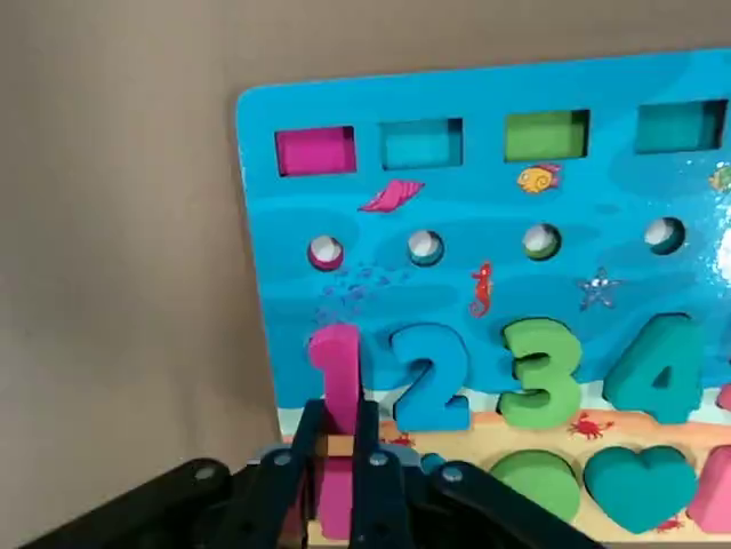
[request] How far is pixel (x=591, y=532) to pixel (x=202, y=533)? (Unit: mm)
[reply] about 157 mm
[request] How far is pixel (x=470, y=251) to pixel (x=115, y=309)? (Unit: mm)
[reply] about 129 mm
[request] How far is pixel (x=537, y=229) to pixel (x=298, y=46)? (Unit: mm)
[reply] about 93 mm
[request] How far from the camera would you say pixel (x=709, y=459) is? (Unit: mm)
[reply] about 164 mm
[request] depth of pixel (x=298, y=46)
(Unit: mm)
[reply] about 134 mm
